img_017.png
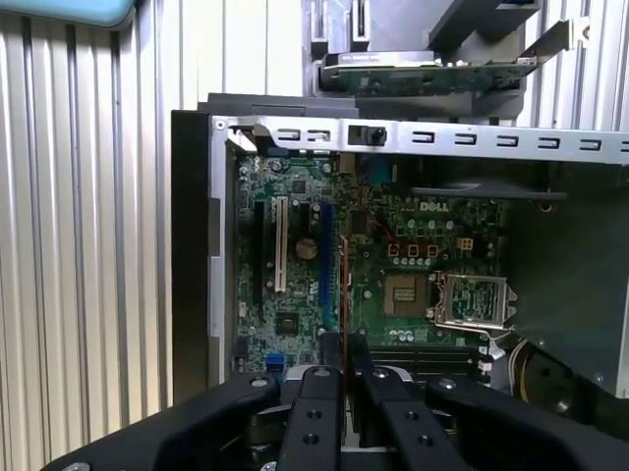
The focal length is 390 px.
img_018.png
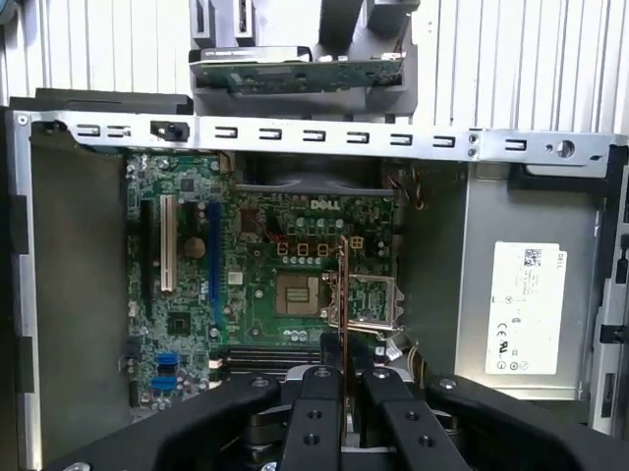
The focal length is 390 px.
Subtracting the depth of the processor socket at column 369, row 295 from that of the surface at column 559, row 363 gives -0.139 meters.
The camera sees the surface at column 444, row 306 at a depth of 0.245 meters.
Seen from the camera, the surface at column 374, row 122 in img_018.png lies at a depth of 0.364 meters.
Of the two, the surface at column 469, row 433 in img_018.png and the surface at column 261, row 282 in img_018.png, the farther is the surface at column 261, row 282 in img_018.png.
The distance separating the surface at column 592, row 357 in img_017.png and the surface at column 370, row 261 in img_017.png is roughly 0.182 meters.
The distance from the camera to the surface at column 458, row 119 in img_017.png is 0.365 meters.
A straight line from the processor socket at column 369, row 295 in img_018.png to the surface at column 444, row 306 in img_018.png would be 0.126 meters long.
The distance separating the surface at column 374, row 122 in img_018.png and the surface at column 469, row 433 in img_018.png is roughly 0.309 meters.
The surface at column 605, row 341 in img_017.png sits 0.241 meters from the camera.
